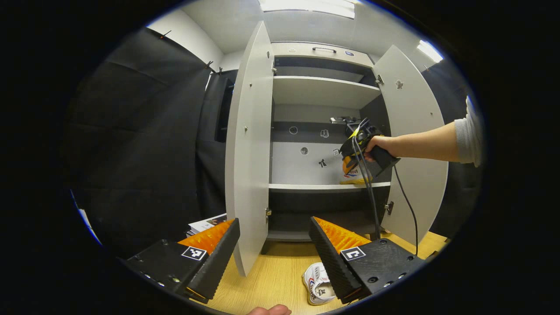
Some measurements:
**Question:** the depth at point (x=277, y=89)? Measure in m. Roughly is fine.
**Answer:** 0.52 m.

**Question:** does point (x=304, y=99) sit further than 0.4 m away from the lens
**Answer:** Yes.

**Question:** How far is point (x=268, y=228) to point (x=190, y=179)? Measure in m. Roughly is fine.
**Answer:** 0.62 m.

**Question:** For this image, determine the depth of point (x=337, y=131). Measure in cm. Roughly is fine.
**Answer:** 67 cm.

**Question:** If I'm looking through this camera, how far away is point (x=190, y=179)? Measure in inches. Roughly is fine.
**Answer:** 29 in.

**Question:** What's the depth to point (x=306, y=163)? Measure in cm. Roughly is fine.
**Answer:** 68 cm.

